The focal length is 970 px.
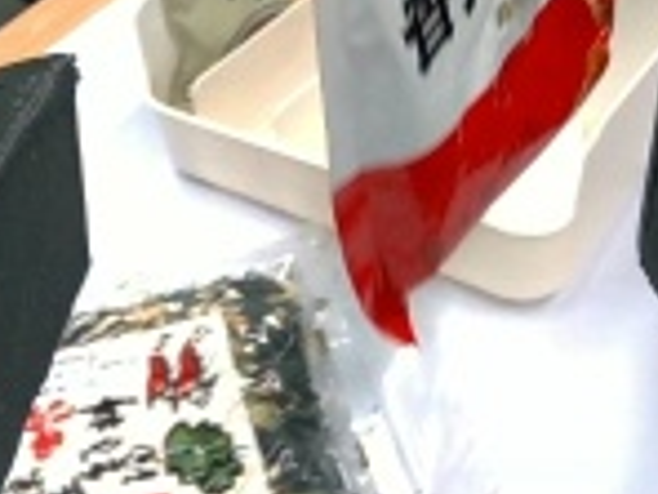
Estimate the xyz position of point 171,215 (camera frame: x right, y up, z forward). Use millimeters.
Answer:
(-79, 16, 479)

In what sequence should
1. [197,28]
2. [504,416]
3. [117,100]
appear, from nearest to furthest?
[504,416] → [197,28] → [117,100]

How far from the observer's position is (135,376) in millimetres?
387

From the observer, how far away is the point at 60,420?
373mm

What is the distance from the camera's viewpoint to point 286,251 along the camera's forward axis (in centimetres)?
44.0

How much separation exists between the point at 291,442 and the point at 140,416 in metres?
0.060

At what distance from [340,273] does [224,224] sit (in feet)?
0.242

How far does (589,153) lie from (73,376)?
219mm

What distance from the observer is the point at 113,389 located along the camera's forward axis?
1.256 ft

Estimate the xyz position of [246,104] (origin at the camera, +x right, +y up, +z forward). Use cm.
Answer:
(-4.2, 7.2, 48.1)

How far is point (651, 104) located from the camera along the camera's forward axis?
422 mm

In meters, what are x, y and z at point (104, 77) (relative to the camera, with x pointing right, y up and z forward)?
(-0.136, 0.103, 0.575)

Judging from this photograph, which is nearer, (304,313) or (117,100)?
(304,313)

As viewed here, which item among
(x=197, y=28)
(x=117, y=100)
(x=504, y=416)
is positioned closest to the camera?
(x=504, y=416)

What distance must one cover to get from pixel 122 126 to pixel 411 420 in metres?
0.253

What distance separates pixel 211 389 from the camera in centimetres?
38.1

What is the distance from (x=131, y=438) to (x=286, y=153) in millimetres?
138

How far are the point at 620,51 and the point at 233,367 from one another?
0.232m

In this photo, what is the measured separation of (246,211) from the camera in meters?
0.476

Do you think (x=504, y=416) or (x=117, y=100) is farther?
(x=117, y=100)

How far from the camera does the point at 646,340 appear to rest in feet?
1.333

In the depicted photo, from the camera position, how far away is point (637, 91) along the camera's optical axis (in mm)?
386
